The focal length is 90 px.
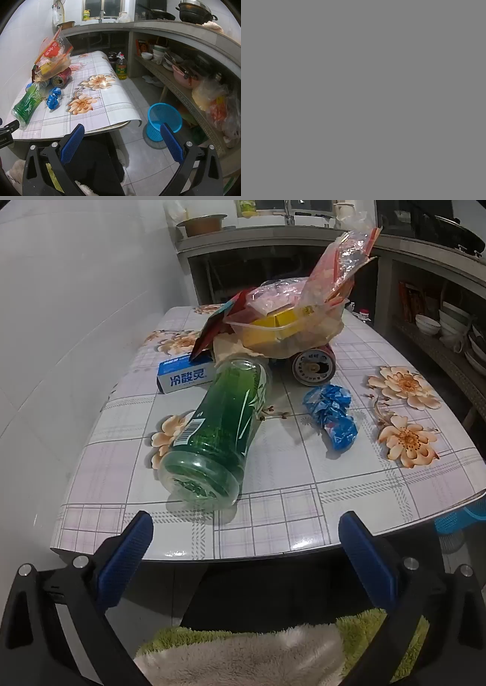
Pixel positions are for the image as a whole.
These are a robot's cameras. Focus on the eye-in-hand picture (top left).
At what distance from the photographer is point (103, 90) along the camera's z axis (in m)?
0.297

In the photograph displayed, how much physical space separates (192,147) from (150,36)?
4.047ft

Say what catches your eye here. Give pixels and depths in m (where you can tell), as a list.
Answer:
- pink basin (182, 78)
- blue mesh bin (163, 120)
- oil bottle (121, 67): 1.150 m

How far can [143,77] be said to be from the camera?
4.217ft

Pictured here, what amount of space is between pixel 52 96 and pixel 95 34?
1216mm

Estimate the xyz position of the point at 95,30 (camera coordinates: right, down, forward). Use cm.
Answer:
(-35.6, -87.5, 90.3)

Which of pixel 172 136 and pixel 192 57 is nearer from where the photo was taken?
pixel 172 136

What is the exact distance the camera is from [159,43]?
977 millimetres

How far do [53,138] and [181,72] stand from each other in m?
0.712

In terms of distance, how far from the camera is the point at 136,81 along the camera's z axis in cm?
123.3

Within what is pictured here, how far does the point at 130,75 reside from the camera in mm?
1248

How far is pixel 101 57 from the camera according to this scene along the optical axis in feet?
1.872

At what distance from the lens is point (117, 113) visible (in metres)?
0.228

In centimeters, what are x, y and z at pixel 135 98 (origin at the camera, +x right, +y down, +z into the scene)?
(12.7, -0.8, 98.6)

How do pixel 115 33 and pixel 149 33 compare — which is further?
pixel 115 33

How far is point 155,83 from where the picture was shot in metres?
1.143

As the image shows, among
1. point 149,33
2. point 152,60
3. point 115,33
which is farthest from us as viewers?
point 115,33

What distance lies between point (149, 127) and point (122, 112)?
1.386 ft
